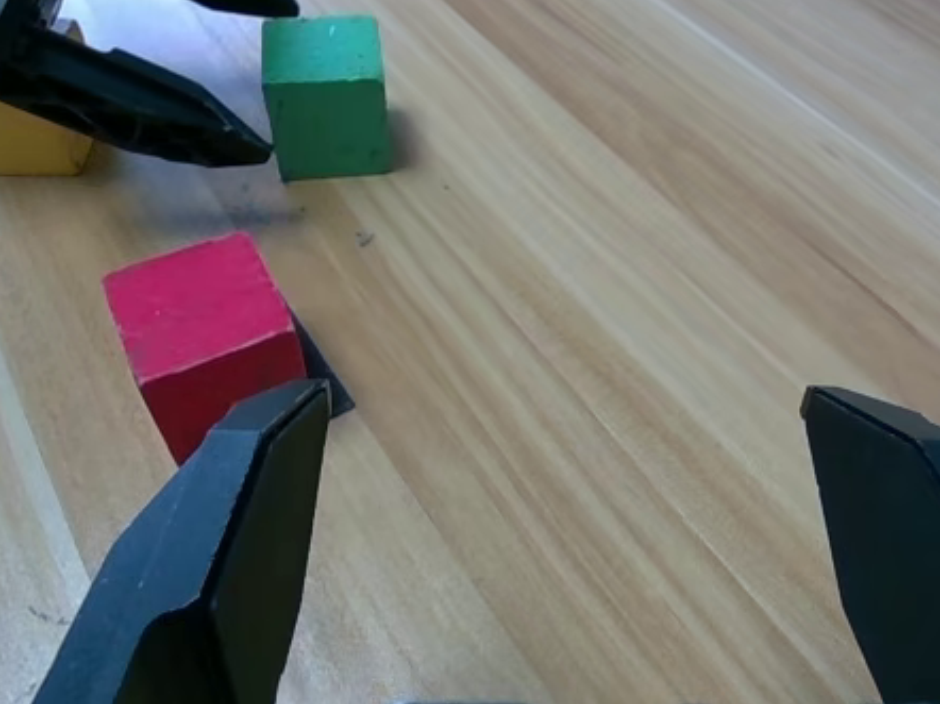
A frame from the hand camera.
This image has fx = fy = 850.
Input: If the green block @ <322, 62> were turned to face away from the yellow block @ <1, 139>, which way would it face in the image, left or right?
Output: Right
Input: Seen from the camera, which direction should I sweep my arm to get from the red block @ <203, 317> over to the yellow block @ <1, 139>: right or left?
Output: Left
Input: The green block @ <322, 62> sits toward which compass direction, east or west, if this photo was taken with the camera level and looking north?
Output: West
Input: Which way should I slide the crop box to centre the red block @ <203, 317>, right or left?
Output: Left
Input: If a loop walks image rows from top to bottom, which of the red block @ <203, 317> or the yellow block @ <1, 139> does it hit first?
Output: The yellow block
